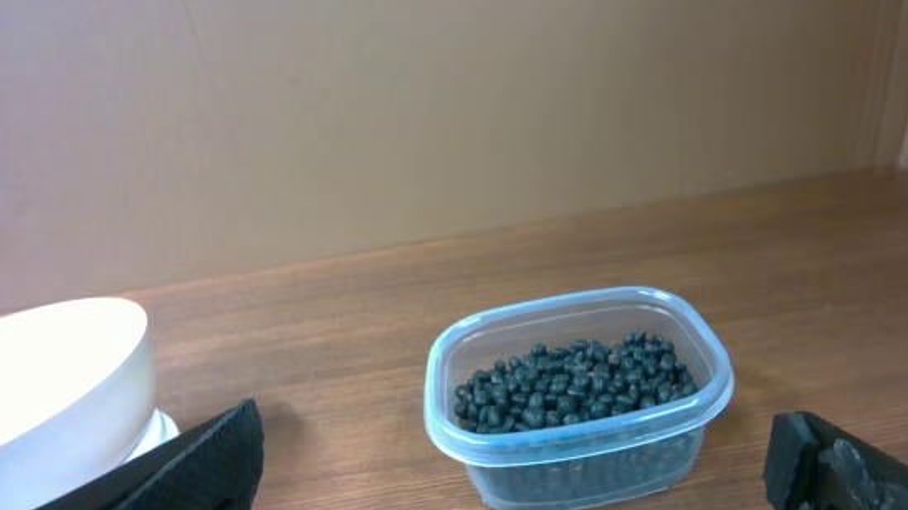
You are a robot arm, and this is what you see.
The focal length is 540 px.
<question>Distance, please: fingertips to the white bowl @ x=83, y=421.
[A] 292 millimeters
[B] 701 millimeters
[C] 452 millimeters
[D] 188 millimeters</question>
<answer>A</answer>
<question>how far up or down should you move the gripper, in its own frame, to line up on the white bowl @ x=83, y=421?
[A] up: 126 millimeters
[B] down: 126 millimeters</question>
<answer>B</answer>
